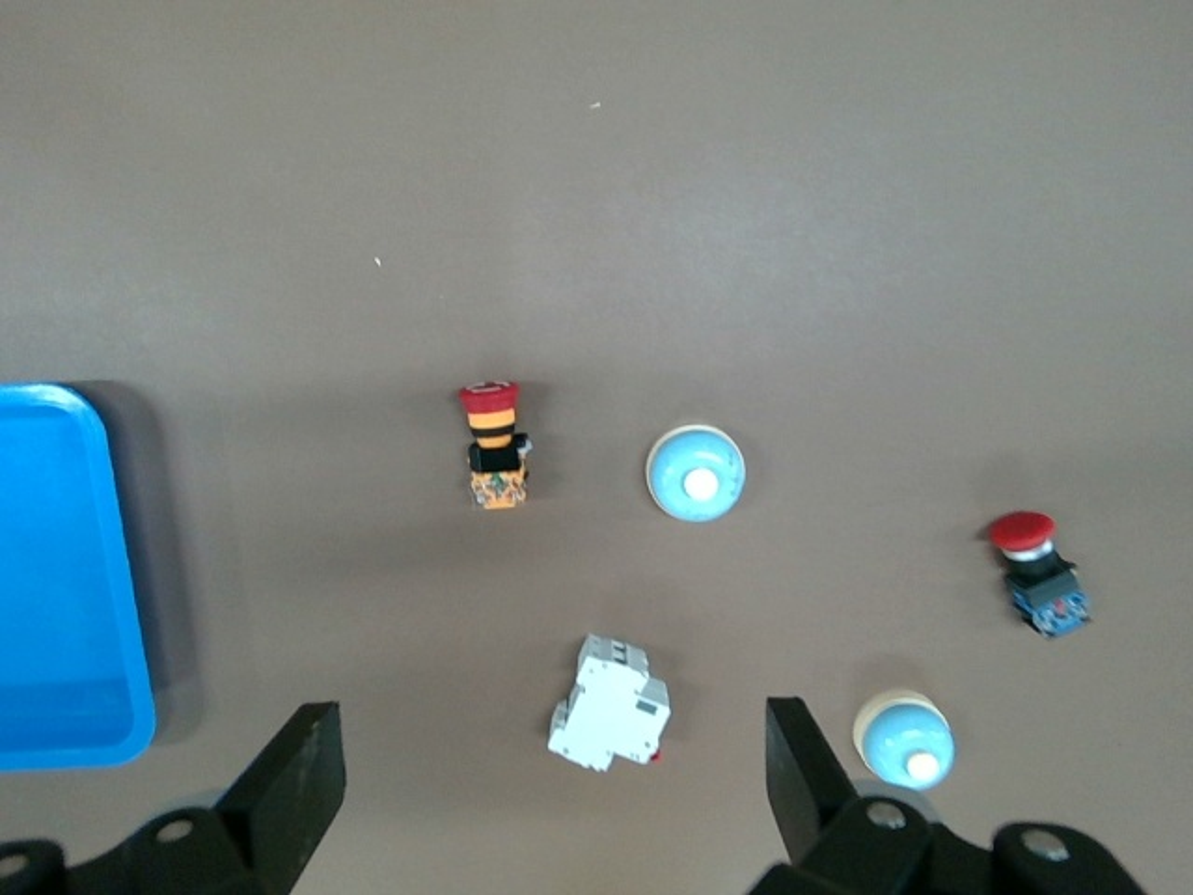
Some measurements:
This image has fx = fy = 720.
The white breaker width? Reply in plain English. My estimate is 2.6 inches.
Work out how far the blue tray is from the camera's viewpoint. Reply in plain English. Roughly 18.2 inches from the viewpoint.
